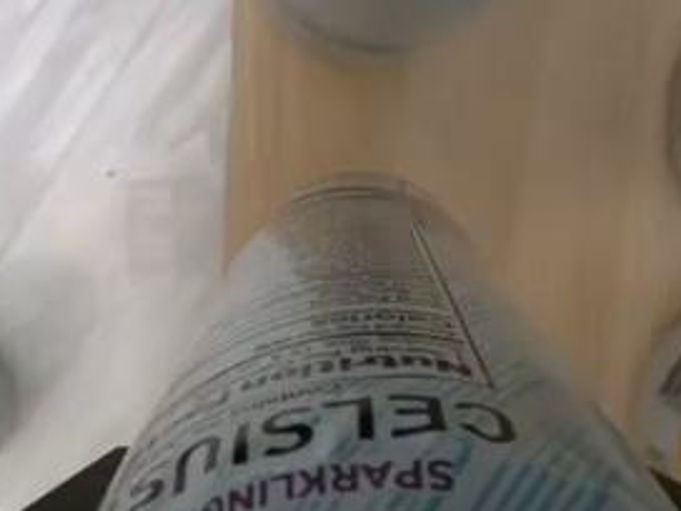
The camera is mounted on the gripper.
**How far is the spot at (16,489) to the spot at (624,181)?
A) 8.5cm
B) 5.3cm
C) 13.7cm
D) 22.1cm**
D

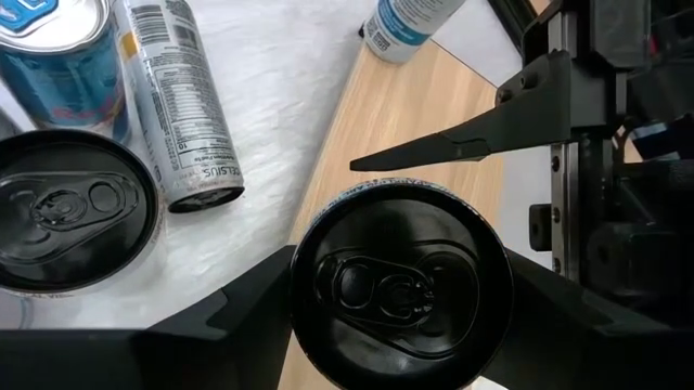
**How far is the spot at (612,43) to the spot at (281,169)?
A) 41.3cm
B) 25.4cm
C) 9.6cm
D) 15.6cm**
B

